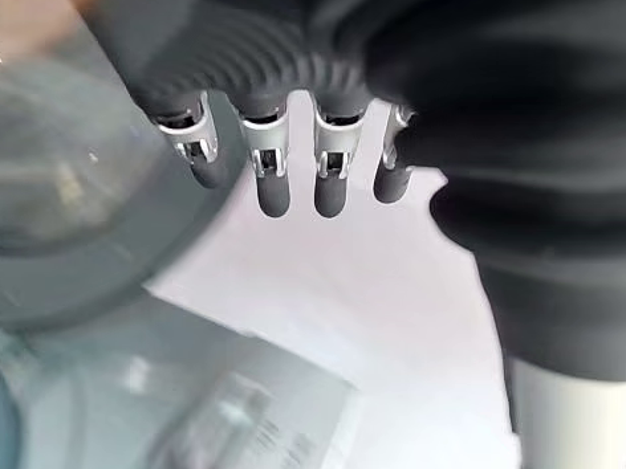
**Which is closer to the camera if you compare the point at x=383, y=93 and the point at x=104, y=402?
(A) the point at x=104, y=402
(B) the point at x=383, y=93**
B

**How much extra distance from the camera does the point at x=364, y=325 have compared with the point at x=439, y=48?
(A) 20 centimeters
(B) 35 centimeters**
B

**distance camera the point at x=219, y=388
(A) 33 centimeters
(B) 15 centimeters
(C) 7 centimeters**
A

**In this image, is the point at x=293, y=8 over 17 centimeters away from the camera?
(A) Yes
(B) No**
B

**Report the point-to-point distance between the point at x=219, y=388 and the point at x=364, y=325.
(A) 31 centimeters
(B) 7 centimeters
(C) 15 centimeters**
C

**Give me the depth of the point at x=3, y=372.
(A) 31 centimeters
(B) 14 centimeters**
A

